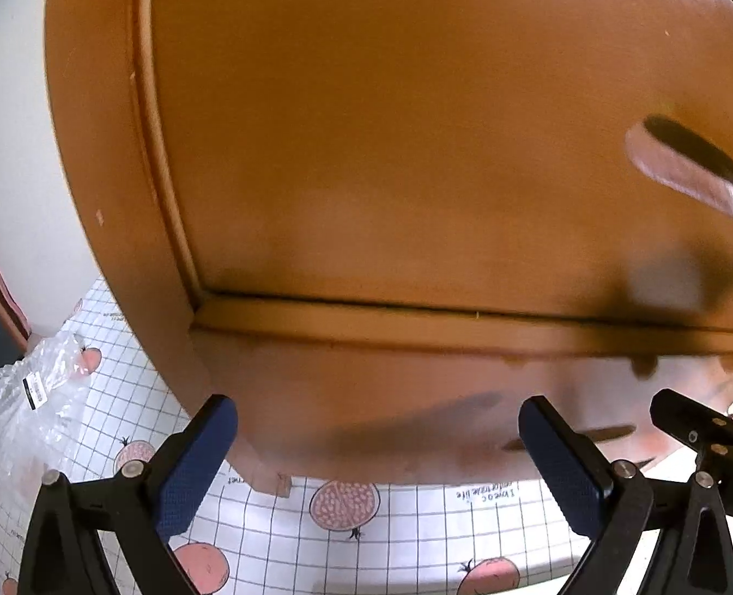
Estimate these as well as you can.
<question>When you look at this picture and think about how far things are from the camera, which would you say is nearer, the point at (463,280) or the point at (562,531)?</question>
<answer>point at (463,280)</answer>
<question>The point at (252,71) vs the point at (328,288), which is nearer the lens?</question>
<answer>point at (252,71)</answer>
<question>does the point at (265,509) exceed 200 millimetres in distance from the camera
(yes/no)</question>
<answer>yes</answer>
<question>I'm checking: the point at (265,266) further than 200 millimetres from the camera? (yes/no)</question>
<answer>no</answer>
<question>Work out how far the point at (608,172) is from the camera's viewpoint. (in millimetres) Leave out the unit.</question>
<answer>77</answer>
